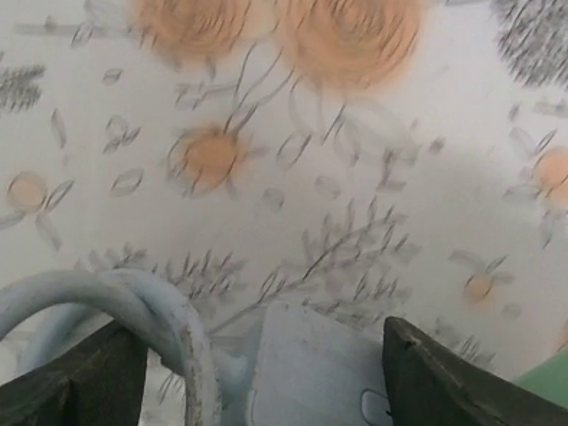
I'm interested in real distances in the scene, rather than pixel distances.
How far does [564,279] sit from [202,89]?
0.414ft

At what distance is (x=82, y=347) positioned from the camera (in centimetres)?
11.4

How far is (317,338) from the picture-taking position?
0.14 metres

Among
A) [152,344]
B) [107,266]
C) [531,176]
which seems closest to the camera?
[152,344]

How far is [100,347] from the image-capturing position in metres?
0.11

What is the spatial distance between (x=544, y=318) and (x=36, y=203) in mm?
156

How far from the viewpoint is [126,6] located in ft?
0.48

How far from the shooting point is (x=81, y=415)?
0.306ft

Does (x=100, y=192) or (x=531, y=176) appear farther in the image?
(x=531, y=176)

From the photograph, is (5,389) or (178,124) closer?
(5,389)

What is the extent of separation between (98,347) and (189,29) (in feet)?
0.28

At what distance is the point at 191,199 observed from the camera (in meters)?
0.15

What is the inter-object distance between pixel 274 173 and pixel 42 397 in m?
0.09

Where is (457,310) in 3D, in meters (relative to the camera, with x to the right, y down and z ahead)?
(0.053, 0.030, 0.174)

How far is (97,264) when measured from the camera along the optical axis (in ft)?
0.49

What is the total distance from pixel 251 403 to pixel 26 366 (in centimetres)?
7.0

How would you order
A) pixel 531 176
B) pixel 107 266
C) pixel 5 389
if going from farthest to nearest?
pixel 531 176 > pixel 107 266 > pixel 5 389

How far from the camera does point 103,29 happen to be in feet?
0.48

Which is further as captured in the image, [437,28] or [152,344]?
[437,28]

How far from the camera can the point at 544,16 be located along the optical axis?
17.1cm

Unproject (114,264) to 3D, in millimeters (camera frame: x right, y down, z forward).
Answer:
(-46, 14, 151)

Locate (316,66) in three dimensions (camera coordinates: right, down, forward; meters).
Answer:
(0.009, -0.040, 0.158)

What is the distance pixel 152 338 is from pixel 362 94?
88mm
